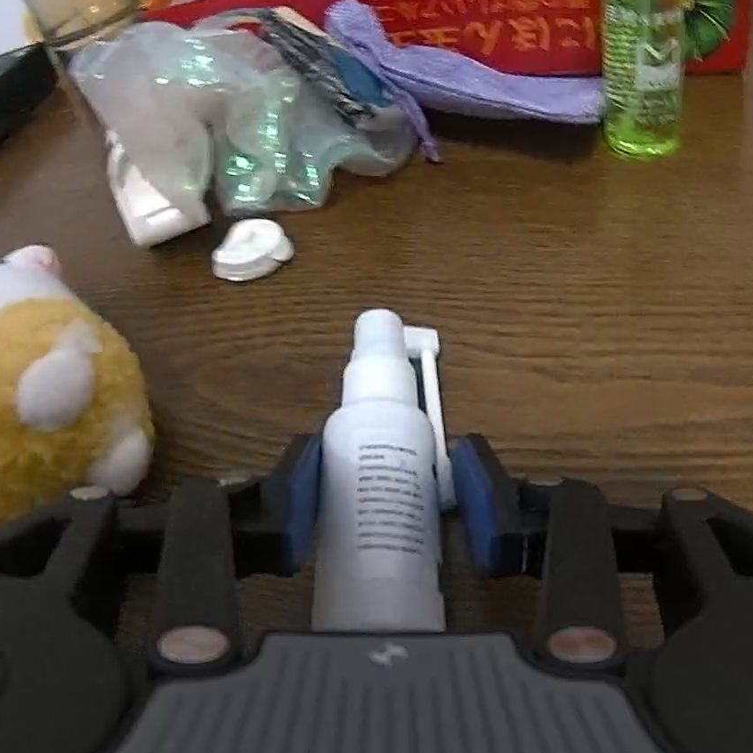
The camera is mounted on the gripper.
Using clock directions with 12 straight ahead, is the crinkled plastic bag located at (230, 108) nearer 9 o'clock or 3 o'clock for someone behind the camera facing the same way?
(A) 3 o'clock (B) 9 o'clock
B
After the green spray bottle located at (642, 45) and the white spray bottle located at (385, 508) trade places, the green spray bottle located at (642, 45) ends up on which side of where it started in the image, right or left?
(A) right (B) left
B
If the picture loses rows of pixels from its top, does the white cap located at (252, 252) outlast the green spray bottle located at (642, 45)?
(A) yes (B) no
A
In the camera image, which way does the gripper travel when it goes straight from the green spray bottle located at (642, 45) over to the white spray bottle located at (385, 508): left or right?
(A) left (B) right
A
